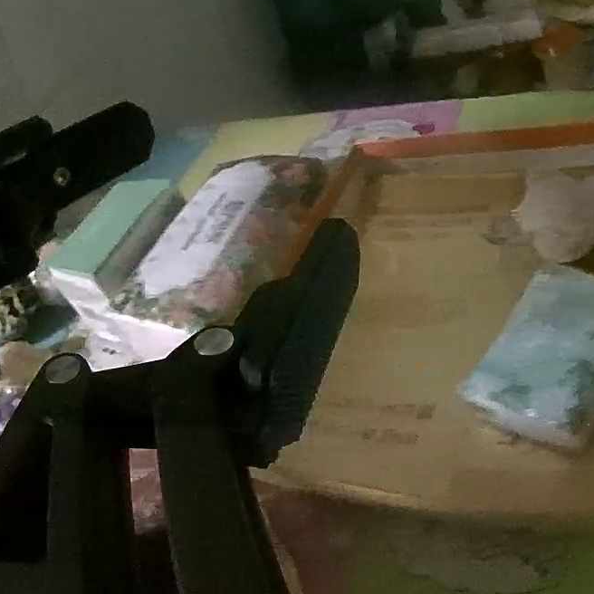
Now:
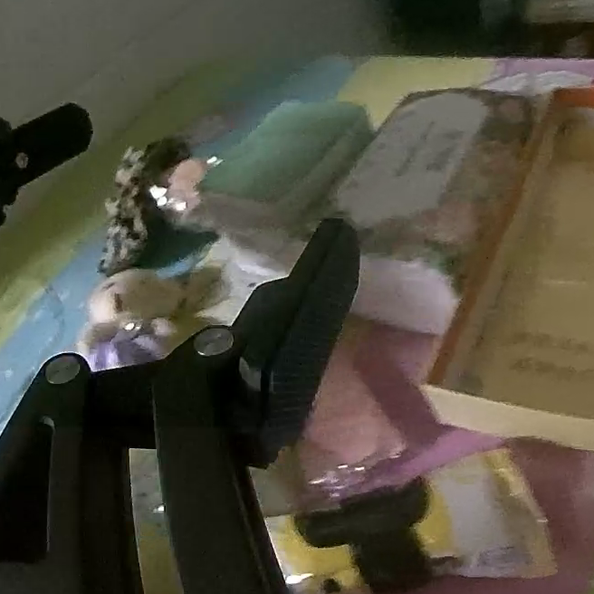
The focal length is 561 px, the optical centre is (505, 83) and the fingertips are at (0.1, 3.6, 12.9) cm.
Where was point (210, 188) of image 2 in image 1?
[55, 267]
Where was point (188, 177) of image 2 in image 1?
[49, 258]
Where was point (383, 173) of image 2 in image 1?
[175, 246]
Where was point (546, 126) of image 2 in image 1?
[344, 183]
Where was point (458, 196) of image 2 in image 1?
[226, 265]
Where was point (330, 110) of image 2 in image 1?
[156, 187]
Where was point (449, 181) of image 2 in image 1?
[221, 252]
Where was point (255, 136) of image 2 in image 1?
[92, 216]
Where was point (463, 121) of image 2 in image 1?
[247, 191]
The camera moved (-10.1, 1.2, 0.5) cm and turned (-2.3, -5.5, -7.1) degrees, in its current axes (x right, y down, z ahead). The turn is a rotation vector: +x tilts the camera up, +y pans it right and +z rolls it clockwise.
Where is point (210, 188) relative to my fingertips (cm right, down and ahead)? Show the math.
In image 1: (55, 267)
Lens distortion: too large to triangulate
Estimated depth ≈ 26.4 cm
Right of the camera ≈ -15.6 cm
Down from the camera ≈ 5.6 cm
Offset = (right, down, depth) − fingertips = (-15.6, 5.6, 26.4) − (0.1, 3.6, 12.9) = (-15.7, 2.0, 13.5) cm
Between the fingers? no
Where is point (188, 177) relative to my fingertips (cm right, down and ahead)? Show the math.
In image 1: (49, 258)
Lens distortion: too large to triangulate
Estimated depth ≈ 30.1 cm
Right of the camera ≈ -19.4 cm
Down from the camera ≈ 5.8 cm
Offset = (right, down, depth) − fingertips = (-19.4, 5.8, 30.1) − (0.1, 3.6, 12.9) = (-19.5, 2.2, 17.2) cm
Between the fingers? no
